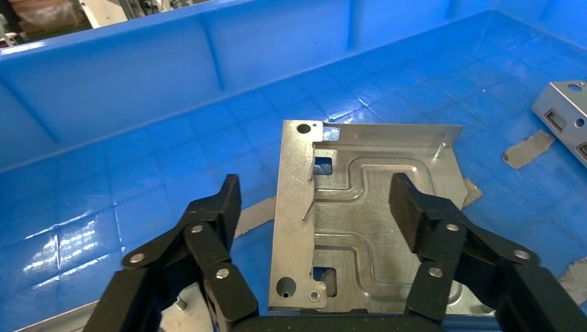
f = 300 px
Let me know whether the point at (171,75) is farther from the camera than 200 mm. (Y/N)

Y

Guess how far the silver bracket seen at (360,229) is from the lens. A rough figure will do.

Roughly 235 mm

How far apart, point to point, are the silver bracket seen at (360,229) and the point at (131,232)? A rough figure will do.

Roughly 198 mm

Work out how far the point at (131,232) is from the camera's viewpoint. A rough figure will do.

Roughly 266 mm

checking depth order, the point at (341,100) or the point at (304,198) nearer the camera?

The point at (304,198)

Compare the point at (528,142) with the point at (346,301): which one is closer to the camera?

The point at (346,301)

